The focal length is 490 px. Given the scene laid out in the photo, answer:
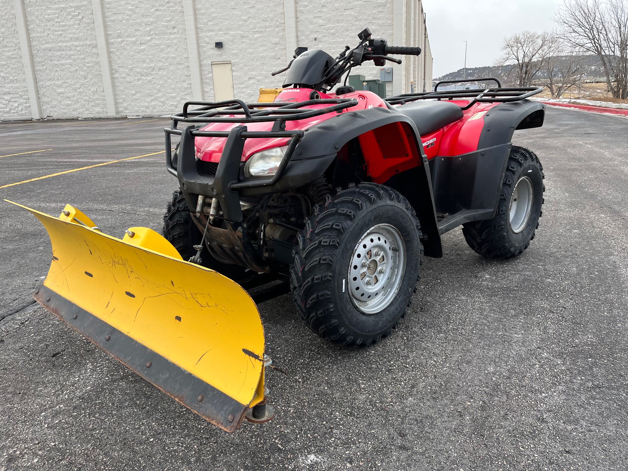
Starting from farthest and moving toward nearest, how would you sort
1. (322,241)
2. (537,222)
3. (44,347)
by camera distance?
(537,222), (44,347), (322,241)

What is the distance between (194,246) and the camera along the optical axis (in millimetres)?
2779

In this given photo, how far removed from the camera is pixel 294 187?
235 centimetres

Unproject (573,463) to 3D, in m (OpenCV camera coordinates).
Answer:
(1.01, 0.88, 1.91)

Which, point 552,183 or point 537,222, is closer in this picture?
point 537,222

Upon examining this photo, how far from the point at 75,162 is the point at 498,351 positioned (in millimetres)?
9920

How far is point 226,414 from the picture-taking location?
1.91 meters

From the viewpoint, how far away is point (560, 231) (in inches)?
194

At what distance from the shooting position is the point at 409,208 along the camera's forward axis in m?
2.85

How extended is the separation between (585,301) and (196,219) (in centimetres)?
260

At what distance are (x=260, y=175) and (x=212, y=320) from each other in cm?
75

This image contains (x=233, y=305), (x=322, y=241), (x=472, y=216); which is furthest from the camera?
(x=472, y=216)

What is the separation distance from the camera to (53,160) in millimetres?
10695

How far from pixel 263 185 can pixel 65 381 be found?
1462 mm

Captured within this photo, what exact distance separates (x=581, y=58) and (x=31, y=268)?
155 feet

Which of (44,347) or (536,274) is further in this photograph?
(536,274)

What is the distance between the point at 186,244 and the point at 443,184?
1959 millimetres

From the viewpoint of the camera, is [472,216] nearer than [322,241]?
No

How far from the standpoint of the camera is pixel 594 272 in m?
3.80

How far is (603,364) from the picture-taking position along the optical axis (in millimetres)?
2586

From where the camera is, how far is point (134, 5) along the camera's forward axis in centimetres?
2595

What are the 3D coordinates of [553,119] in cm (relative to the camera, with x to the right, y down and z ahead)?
(903, -436, 1861)

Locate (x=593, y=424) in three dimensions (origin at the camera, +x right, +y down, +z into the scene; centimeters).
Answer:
(120, 82, 213)
